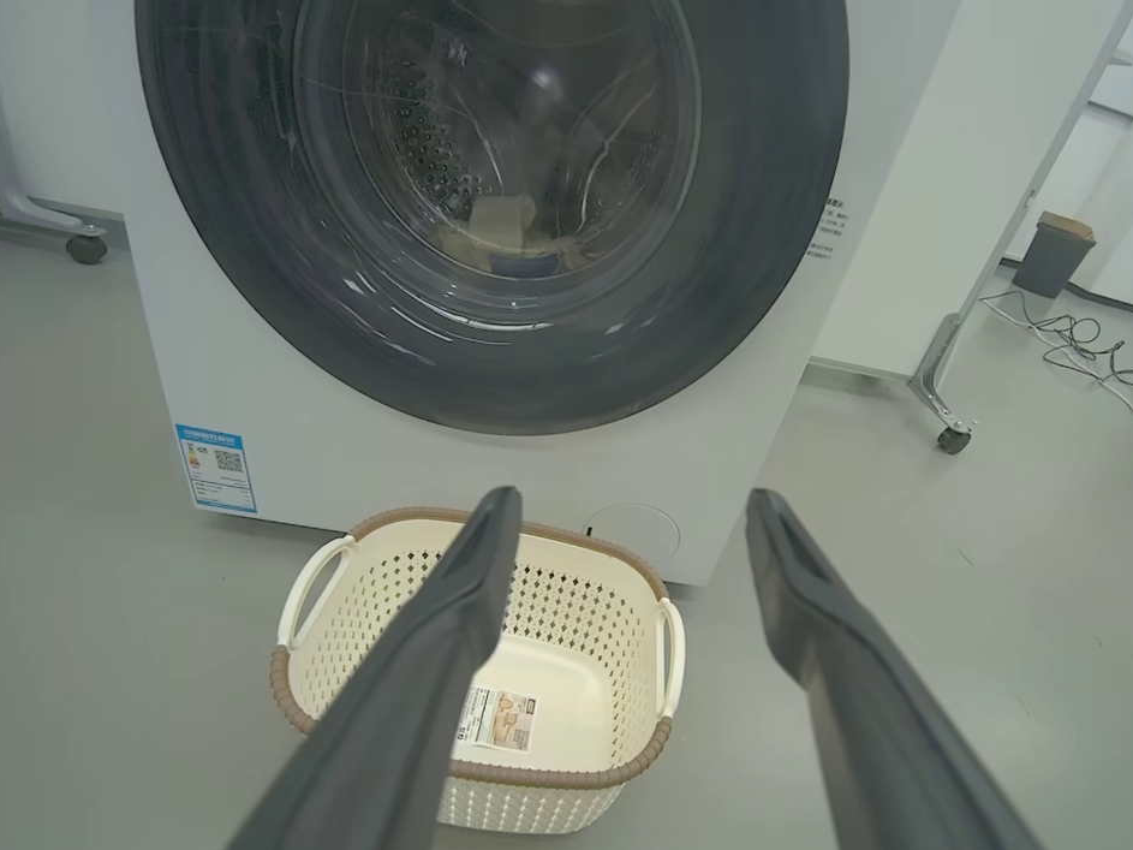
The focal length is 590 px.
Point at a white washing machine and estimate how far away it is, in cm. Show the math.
Pixel: (500, 208)
Opposite edges: (142, 291), (834, 291)
Size in pixels = 834 - 142 = 692 px
True size ≈ 58.8 cm
Distance = focal length · true size / size in pixels = 590 · 58.8 / 692 = 50.1 cm
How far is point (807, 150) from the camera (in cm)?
40.0
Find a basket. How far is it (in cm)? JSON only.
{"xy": [585, 653], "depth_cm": 59.5}
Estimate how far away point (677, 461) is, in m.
0.59
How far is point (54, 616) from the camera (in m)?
0.52
